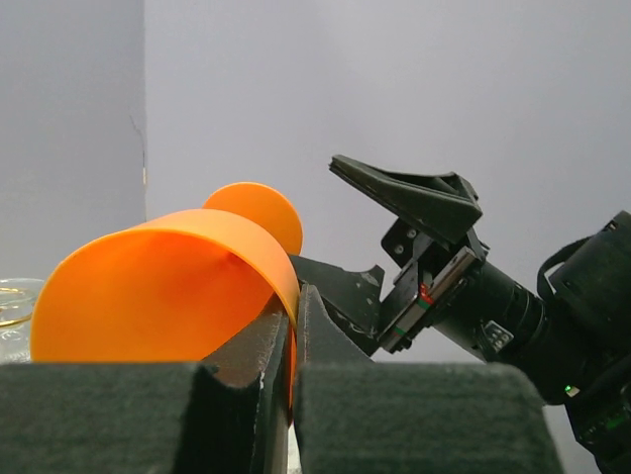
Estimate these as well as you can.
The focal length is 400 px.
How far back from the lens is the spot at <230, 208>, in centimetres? 26.7 centimetres
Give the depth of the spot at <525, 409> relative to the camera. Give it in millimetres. 31 millimetres
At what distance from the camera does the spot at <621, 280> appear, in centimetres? 21.1 centimetres
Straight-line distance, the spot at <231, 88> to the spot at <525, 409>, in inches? 28.5 inches
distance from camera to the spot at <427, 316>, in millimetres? 223 millimetres
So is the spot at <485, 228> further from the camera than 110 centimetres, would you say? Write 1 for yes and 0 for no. 0
